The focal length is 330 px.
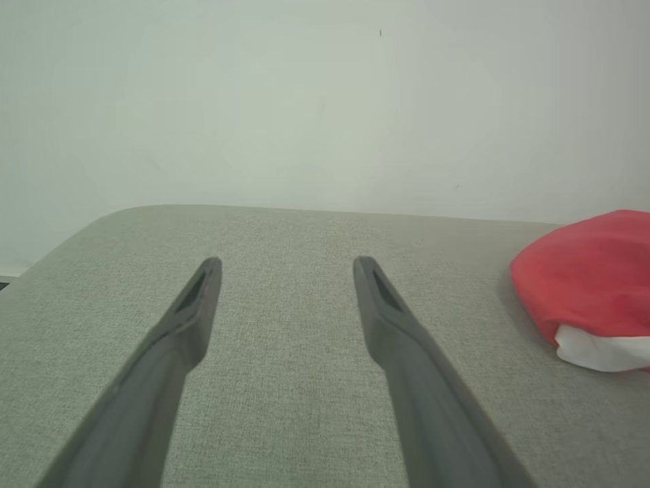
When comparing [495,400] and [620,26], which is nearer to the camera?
[495,400]

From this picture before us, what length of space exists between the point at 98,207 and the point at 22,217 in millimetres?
191

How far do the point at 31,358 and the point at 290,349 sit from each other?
198 millimetres

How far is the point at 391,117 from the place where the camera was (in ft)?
1.970

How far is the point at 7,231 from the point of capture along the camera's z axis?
25.32 inches

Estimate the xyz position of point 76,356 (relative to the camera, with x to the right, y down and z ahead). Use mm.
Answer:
(-186, 84, 217)

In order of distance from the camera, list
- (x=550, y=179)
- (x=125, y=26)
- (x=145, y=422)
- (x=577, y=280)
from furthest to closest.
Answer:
(x=550, y=179) > (x=125, y=26) > (x=577, y=280) > (x=145, y=422)

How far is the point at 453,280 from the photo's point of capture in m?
0.335

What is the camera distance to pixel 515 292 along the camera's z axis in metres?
0.327

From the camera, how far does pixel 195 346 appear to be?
3.10 inches

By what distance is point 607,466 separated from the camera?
0.195m

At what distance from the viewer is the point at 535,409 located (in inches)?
8.72

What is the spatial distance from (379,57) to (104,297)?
541 mm

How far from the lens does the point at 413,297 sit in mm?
304

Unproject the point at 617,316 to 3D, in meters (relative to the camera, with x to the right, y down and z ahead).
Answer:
(0.204, 0.051, 0.242)

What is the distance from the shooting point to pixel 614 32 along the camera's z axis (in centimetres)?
56.3

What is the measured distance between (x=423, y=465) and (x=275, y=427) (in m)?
0.156

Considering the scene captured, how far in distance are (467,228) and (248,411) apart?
14.86 inches

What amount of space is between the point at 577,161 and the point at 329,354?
65.9 cm

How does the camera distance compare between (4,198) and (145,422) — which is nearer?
(145,422)

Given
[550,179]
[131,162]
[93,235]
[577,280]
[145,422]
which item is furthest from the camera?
[550,179]

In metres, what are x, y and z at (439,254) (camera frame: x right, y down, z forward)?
(0.125, 0.012, 0.379)

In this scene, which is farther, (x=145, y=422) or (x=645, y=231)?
(x=645, y=231)
